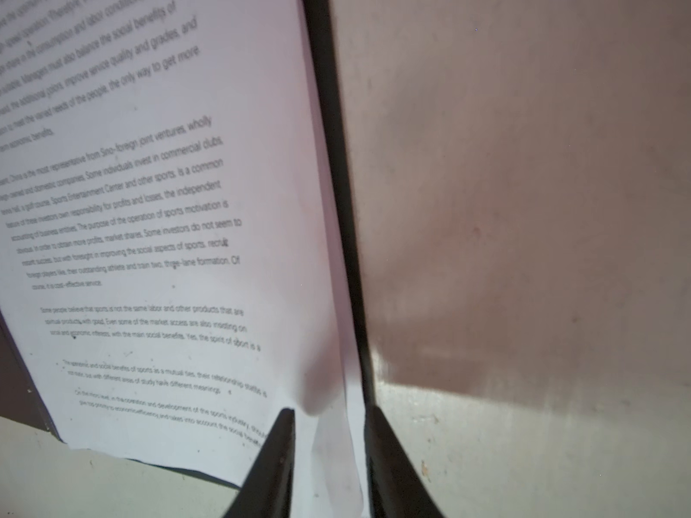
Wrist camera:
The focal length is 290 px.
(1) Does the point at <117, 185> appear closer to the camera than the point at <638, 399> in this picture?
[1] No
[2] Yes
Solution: [1]
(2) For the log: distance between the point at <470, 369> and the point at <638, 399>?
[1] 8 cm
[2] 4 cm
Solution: [2]
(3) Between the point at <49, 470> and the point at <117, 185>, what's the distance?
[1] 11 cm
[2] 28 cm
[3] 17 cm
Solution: [2]
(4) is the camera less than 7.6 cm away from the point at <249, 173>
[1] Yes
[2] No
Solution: [2]
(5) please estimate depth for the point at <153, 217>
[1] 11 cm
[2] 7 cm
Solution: [1]
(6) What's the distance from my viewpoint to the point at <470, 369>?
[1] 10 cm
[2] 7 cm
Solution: [1]
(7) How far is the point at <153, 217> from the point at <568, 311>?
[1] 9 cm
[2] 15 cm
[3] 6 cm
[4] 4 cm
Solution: [2]
